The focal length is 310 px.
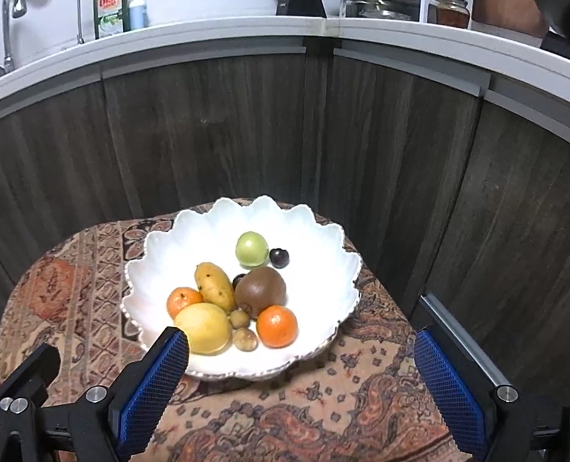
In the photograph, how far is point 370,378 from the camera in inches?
11.78

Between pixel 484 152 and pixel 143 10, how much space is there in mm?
1018

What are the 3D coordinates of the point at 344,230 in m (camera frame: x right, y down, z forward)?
(0.133, -0.002, 0.681)

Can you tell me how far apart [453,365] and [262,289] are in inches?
10.90

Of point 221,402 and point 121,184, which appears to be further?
point 121,184

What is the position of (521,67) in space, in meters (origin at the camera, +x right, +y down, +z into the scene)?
(0.227, -0.164, 0.204)

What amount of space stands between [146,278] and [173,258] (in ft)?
0.191

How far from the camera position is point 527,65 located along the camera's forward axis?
0.196 m

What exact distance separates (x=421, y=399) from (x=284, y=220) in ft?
1.000

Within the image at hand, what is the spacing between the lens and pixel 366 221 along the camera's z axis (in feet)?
1.925

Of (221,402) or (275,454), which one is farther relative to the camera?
(221,402)

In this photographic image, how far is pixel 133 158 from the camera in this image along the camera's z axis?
1.827ft

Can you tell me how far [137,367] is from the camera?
0.084 metres

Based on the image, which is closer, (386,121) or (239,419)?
(239,419)

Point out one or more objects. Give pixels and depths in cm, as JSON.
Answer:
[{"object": "dark cherries", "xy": [278, 257], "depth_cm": 43.0}, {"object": "spotted yellow fruit", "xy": [214, 284], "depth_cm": 35.5}, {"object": "white scalloped bowl", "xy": [336, 248], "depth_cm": 40.0}, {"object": "lemon", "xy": [202, 328], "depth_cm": 29.9}, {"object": "green fruit", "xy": [251, 250], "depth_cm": 41.6}]

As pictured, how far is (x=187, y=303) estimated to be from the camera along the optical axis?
34.2 cm

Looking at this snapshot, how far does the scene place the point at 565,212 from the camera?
21.6 cm

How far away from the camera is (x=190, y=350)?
304mm
